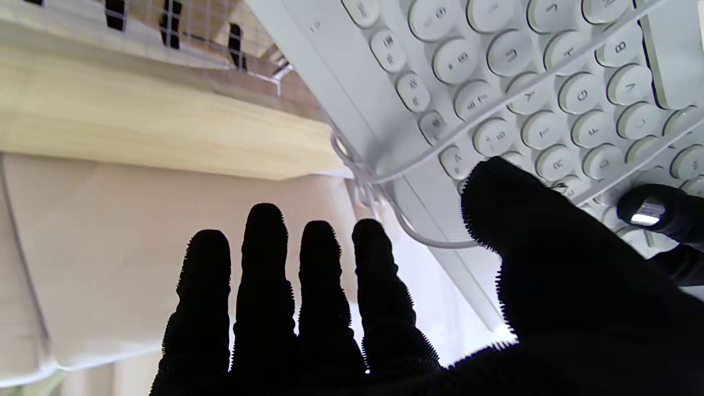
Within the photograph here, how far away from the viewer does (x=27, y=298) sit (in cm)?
26.1

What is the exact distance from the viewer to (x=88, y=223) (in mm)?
300

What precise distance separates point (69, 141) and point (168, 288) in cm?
17.6

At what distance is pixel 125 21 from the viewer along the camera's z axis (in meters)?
0.34

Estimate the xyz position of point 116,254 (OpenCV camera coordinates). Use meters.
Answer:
(-0.232, 0.057, 0.307)

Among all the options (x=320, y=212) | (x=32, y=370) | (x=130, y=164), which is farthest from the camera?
(x=320, y=212)

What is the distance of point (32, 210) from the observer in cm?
27.9

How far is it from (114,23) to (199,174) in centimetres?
19.2

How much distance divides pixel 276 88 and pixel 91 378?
410mm

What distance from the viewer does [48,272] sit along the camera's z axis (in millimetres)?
274

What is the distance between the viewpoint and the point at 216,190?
395 millimetres

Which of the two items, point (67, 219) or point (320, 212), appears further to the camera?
point (320, 212)

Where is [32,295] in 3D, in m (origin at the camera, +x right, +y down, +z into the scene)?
(-0.278, 0.085, 0.263)

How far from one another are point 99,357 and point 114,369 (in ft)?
0.06

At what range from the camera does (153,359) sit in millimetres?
308

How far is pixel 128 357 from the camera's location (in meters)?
0.29

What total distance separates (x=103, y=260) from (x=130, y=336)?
0.08 metres

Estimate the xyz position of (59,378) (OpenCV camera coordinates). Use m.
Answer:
(-0.251, 0.159, 0.261)

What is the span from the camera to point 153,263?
1.068 feet

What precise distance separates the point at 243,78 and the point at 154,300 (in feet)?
1.02

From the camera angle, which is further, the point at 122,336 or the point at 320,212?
the point at 320,212

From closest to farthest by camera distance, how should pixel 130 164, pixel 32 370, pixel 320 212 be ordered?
pixel 32 370 < pixel 130 164 < pixel 320 212
